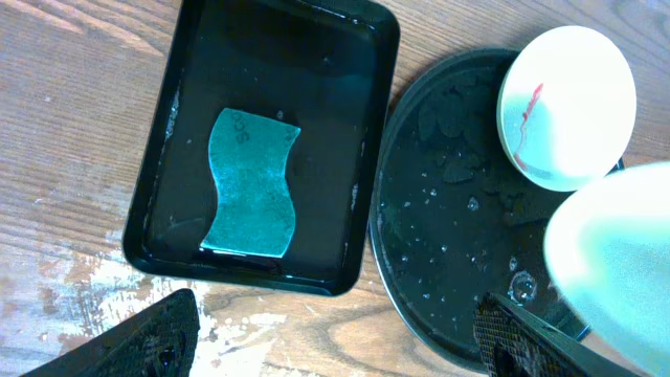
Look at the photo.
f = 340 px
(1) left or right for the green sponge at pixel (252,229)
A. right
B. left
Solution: B. left
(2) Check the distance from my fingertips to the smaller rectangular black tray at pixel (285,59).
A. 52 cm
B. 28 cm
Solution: B. 28 cm
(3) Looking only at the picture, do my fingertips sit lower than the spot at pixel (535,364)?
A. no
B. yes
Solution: A. no
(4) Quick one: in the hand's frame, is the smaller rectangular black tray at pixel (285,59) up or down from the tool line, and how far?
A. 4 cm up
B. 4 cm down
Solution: A. 4 cm up
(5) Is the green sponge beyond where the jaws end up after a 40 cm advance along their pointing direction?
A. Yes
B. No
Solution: B. No
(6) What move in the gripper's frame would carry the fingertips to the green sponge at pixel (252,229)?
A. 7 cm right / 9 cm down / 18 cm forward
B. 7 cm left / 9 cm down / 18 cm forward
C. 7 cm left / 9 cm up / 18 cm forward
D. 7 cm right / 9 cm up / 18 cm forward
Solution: B. 7 cm left / 9 cm down / 18 cm forward
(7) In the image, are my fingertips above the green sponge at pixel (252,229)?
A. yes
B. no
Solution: B. no
